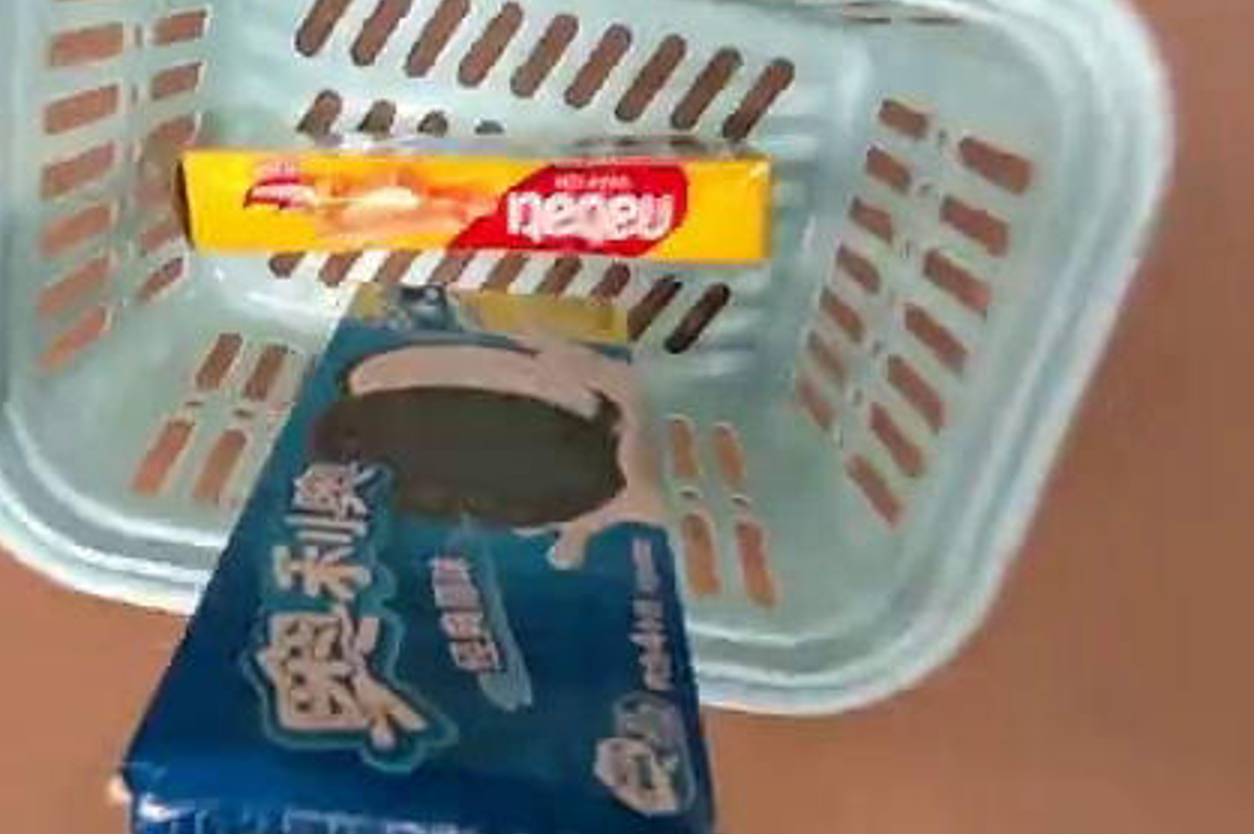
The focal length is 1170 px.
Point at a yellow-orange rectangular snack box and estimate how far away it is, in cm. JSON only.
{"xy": [664, 205], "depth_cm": 38.8}
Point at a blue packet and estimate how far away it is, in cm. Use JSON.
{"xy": [418, 778], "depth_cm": 10.7}
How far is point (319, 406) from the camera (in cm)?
18.3
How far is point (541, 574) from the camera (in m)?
0.146
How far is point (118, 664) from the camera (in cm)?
58.5
